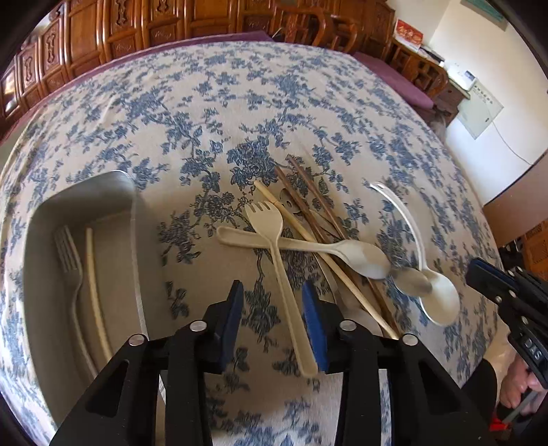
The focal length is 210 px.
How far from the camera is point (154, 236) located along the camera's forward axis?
0.142 metres

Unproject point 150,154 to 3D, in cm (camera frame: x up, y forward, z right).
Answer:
(8.4, 18.6, -13.1)

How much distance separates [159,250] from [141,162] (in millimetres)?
107

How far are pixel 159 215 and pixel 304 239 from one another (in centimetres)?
12.6

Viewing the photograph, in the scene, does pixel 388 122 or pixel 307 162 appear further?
pixel 388 122

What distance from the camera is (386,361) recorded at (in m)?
0.062

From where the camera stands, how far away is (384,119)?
0.956ft

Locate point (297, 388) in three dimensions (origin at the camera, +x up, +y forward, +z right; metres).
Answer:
(-0.115, 0.125, 0.018)

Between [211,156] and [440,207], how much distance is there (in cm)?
30.4

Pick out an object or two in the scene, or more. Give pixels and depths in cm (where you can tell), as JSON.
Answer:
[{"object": "metal spoon", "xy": [411, 281], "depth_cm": 16.4}, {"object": "pale chopstick", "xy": [94, 281]}, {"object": "beige spoon", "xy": [346, 252], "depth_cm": 15.6}, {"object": "grey tray", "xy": [134, 213], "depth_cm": 10.3}, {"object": "beige fork", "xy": [271, 233], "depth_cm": 15.0}, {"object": "white spoon", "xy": [438, 302], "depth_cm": 15.3}]

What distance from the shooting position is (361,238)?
7.26 inches

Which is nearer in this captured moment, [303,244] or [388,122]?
[303,244]

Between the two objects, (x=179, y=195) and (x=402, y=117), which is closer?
(x=179, y=195)

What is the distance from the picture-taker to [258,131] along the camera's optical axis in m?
0.220

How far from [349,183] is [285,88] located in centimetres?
19.6

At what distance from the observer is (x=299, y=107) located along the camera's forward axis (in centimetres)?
25.5

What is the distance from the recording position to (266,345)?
0.447 ft

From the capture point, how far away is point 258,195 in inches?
7.31
